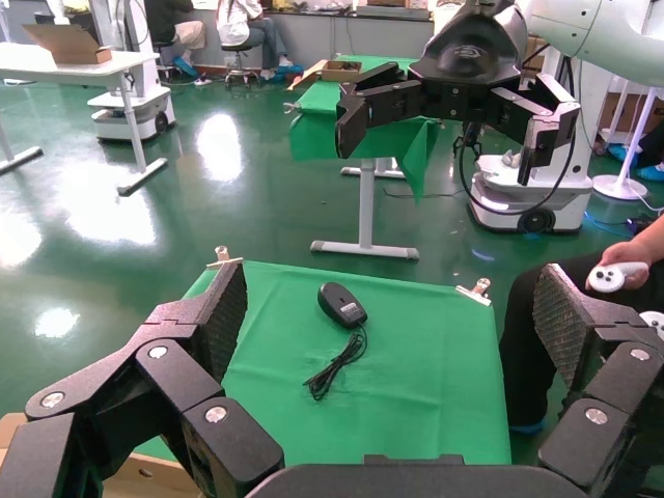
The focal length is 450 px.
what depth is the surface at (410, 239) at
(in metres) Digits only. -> 2.45
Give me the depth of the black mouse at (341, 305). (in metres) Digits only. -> 0.82
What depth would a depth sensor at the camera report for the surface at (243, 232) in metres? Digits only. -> 2.59
